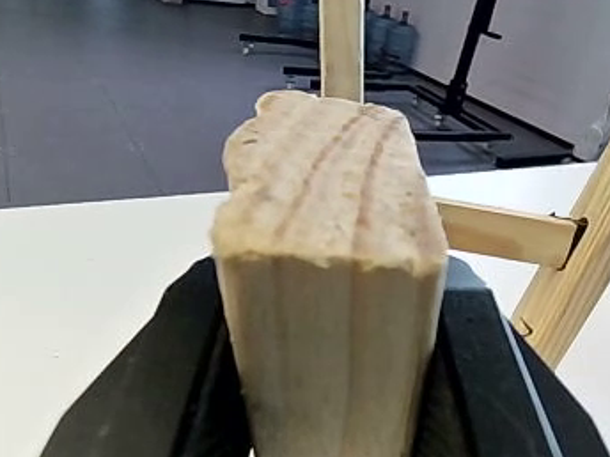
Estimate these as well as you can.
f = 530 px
Q: how far away is the spot at (281, 236) from the camera in this shot
Measure in inches. Tell me briefly.
A: Somewhere near 2.4 inches.
Q: The spot at (383, 333) — depth? Measure in inches. Tell me briefly.
A: That's 2.5 inches.
Q: What is the Euclidean distance between the spot at (383, 333) and the spot at (367, 369)? Measure in inches. Tell me briefly.
A: Just about 0.2 inches.
Q: Depth to the spot at (444, 307), please. Measure in inches. Tell me briefly.
A: That's 2.9 inches.
Q: Find the depth of the spot at (300, 340). Measure in inches. Tell me briefly.
A: Depth: 2.6 inches.
Q: Distance of the spot at (367, 369) from the lens? Measure in inches. Tell me briefly.
A: Somewhere near 2.6 inches.
Q: depth of the spot at (330, 294)
Measure in inches. Tell me briefly.
A: Roughly 2.5 inches from the viewpoint.
